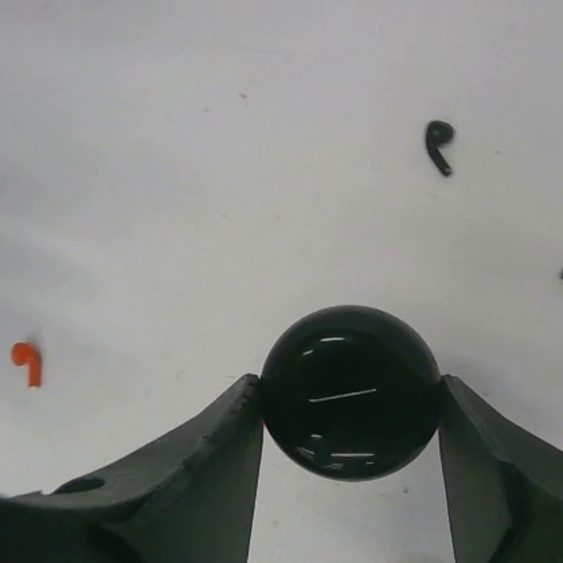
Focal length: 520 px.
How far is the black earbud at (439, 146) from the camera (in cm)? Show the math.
Actual span ≈ 2.9 cm
Edge pixels: (439, 121), (439, 171)
Apparent span = 171 - 121 = 50 px
Distance from the camera = focal length × actual span / apparent span = 520 × 2.9 / 50 = 30.2 cm
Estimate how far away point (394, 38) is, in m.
0.32
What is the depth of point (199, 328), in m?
0.31
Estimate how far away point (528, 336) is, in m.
0.26
